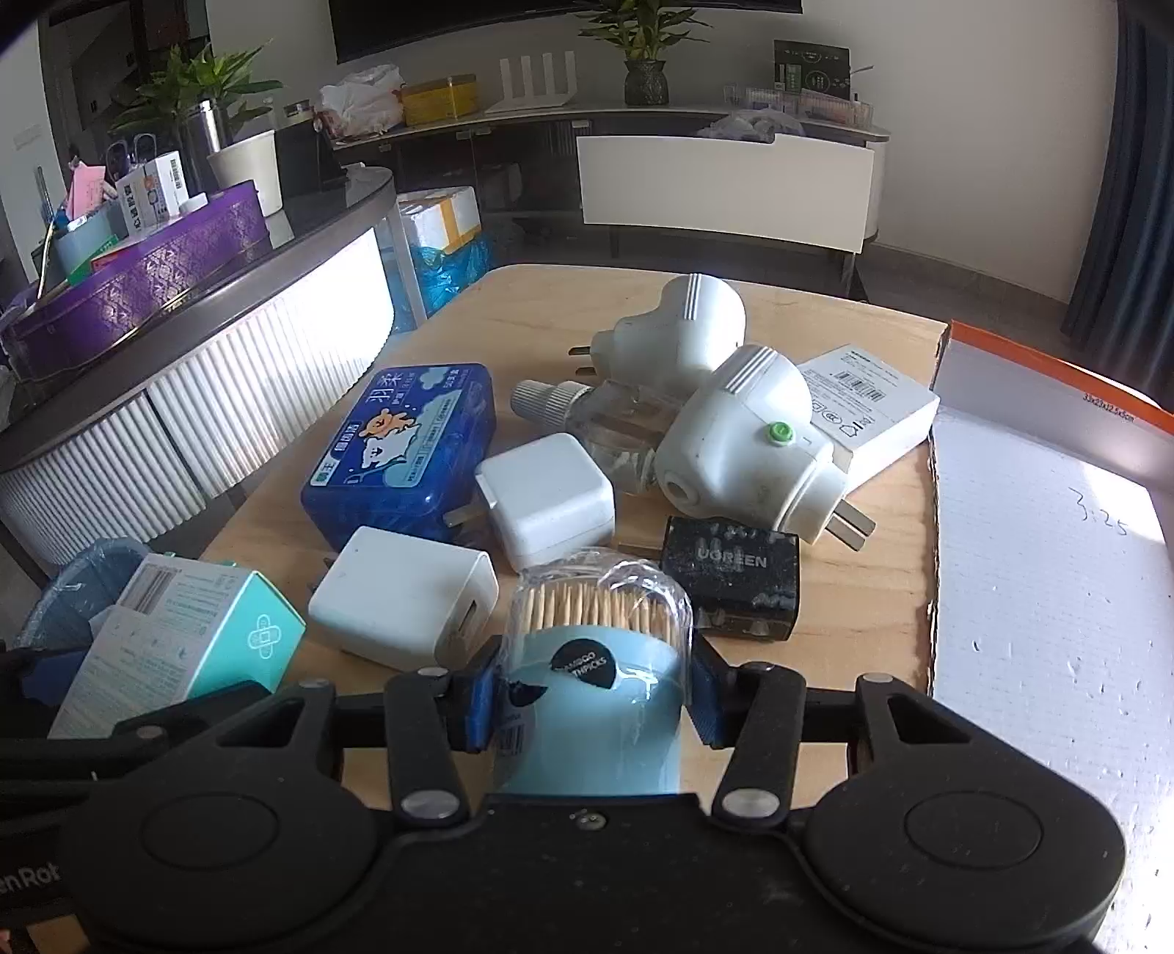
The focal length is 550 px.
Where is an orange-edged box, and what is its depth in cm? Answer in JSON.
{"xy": [1057, 558], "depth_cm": 16.8}
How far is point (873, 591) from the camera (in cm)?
17.3
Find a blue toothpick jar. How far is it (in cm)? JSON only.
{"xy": [595, 698], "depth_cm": 10.2}
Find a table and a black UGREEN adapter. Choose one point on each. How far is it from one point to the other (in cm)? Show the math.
Table: pixel (830, 309), depth ~ 32.2 cm
Black UGREEN adapter: pixel (731, 580), depth ~ 15.7 cm
Gap across the image ~ 19.6 cm
Depth gap = 32.2 - 15.7 = 16.5 cm
Distance = sqrt(gap across the image**2 + depth gap**2) = sqrt(19.6**2 + 16.5**2) = 25.6 cm
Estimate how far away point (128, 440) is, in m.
0.355
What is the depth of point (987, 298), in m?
1.172
